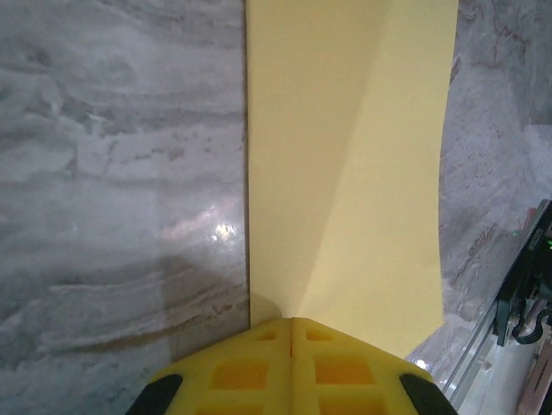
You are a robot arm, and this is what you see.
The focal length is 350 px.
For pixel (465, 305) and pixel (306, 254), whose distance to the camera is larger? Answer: Pixel (465, 305).
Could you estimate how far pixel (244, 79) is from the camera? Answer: 6.8 centimeters.
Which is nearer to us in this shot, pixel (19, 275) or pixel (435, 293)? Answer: Pixel (19, 275).
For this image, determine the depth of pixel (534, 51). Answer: 21.0 centimeters.
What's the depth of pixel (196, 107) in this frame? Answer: 6.2 centimeters.
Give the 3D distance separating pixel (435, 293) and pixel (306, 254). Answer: 11.4 centimeters.
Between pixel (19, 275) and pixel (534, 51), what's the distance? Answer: 27.4 centimeters.
